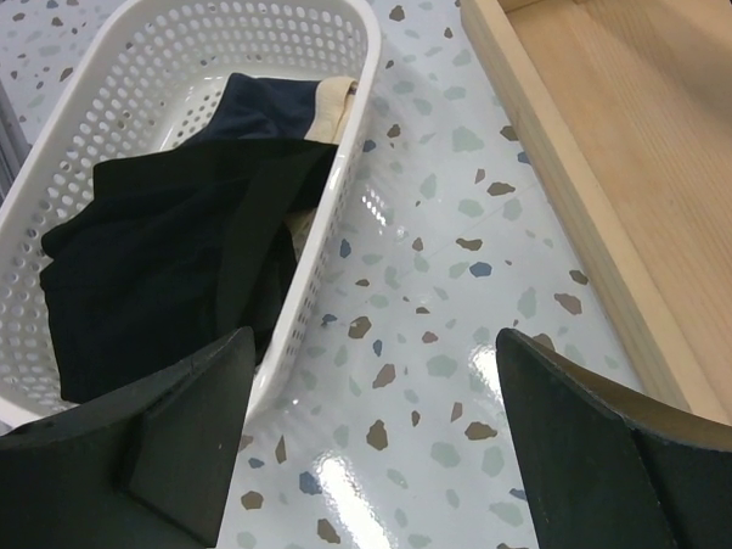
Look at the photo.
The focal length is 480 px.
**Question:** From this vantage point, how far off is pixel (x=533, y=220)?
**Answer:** 0.355 meters.

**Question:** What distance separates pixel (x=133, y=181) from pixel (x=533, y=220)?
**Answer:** 0.286 meters.

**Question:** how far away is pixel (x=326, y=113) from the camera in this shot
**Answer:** 0.374 meters.

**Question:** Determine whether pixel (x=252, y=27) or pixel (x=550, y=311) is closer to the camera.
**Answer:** Pixel (x=550, y=311).

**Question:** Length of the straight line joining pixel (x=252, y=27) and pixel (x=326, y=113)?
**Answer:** 0.113 meters.

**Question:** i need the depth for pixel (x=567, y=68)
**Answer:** 0.387 meters.

